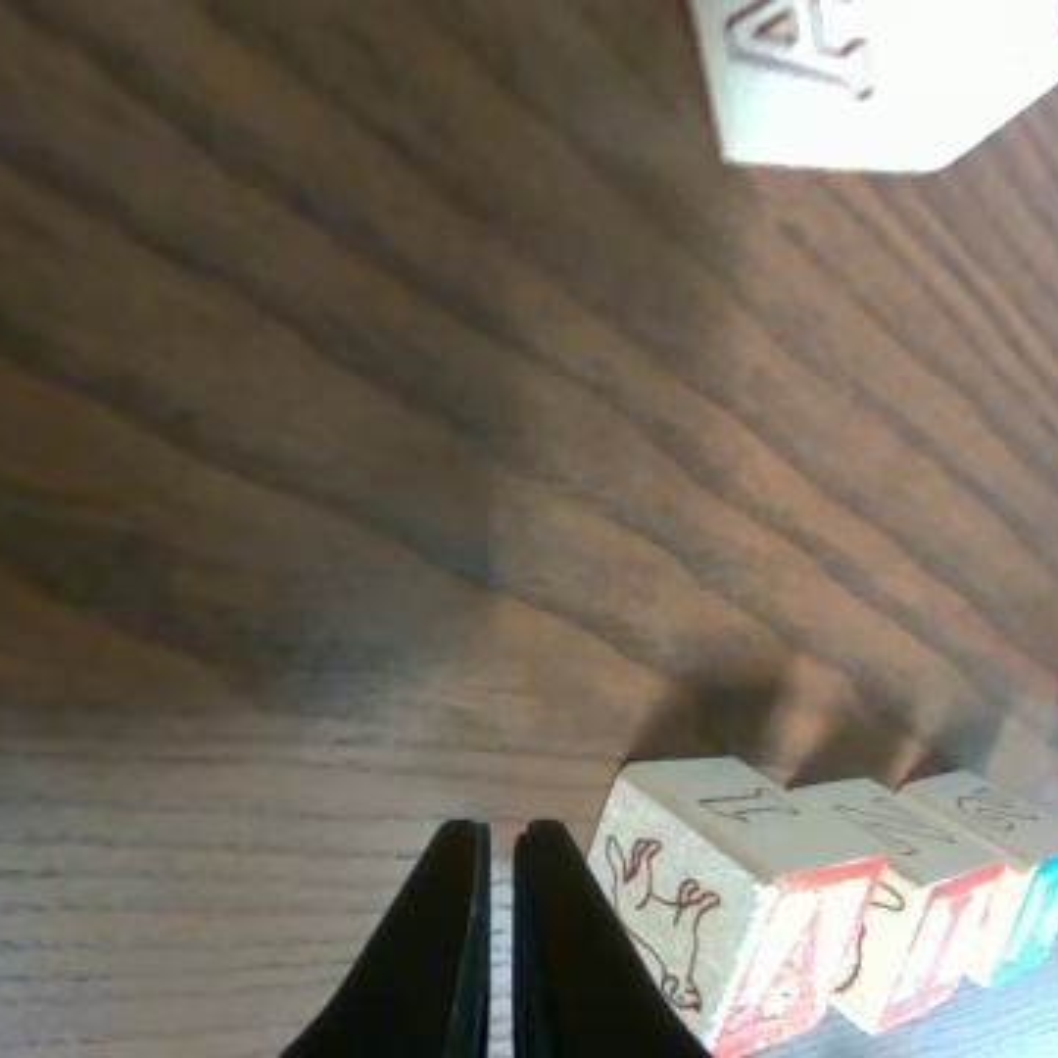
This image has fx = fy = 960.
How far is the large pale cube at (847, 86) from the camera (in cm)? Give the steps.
Real span ≈ 3.7 cm
Edges: (709, 86), (1053, 86)
Span in pixels = 1053 − 709 = 344 px
Depth = focal length × real span ÷ span in pixels = 960 × 3.7 ÷ 344 = 10.3 cm
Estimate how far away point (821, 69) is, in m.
0.104
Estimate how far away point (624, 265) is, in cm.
11.7
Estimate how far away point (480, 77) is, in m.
0.098
